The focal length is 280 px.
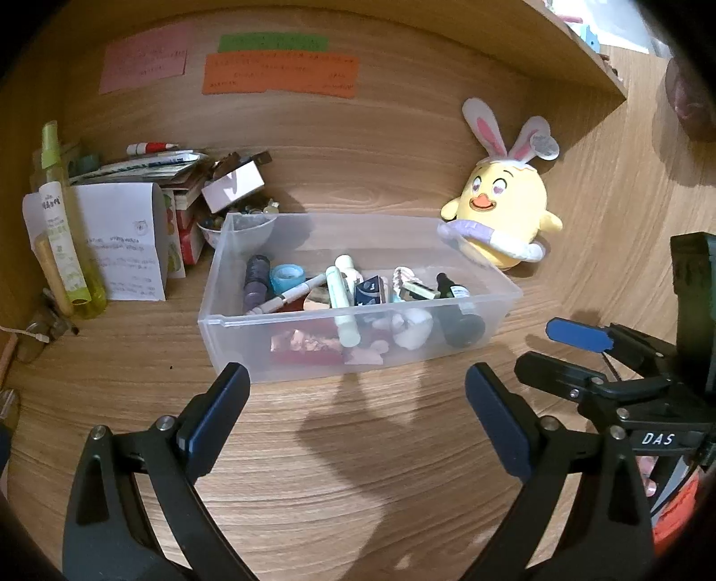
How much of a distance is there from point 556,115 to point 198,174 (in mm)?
539

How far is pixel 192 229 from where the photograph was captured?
0.273 m

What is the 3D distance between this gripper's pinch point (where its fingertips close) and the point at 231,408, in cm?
6.5

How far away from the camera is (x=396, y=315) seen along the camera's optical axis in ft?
0.601

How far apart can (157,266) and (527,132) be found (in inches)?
21.66

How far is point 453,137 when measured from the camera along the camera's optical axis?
0.386 meters

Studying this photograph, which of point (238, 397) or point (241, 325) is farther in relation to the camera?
point (241, 325)

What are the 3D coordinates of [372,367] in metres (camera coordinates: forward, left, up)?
(0.221, -0.012, -0.064)

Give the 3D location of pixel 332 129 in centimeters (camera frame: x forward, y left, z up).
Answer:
(33.9, 3.6, 22.4)

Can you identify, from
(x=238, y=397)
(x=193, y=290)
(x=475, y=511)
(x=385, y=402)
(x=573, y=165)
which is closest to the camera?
(x=238, y=397)

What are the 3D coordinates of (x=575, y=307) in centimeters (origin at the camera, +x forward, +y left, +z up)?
(33.1, -33.9, -2.8)

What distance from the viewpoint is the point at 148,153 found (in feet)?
0.829

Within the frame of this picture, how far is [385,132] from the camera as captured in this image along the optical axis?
359 millimetres

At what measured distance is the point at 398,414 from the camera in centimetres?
19.3

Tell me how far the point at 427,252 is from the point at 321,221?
0.152 meters

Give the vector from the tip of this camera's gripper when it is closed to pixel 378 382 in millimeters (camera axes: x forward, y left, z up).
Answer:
(86, -17, -41)

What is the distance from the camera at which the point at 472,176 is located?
392 millimetres

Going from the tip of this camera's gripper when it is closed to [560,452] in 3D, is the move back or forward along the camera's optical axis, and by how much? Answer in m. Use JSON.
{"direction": "back", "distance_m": 0.086}

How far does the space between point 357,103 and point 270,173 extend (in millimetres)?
160

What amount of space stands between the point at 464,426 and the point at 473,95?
0.469m

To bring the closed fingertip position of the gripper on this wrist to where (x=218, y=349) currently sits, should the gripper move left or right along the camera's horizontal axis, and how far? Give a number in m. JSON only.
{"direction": "left", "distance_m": 0.086}

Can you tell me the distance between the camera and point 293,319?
0.156 meters

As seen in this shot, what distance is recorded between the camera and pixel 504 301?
8.58 inches

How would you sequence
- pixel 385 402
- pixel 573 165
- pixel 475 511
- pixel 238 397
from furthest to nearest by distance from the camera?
pixel 573 165 > pixel 385 402 > pixel 475 511 > pixel 238 397

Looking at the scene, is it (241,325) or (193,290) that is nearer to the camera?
(241,325)

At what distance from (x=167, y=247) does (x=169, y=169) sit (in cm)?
8.9

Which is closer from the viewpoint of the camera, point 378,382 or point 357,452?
point 357,452
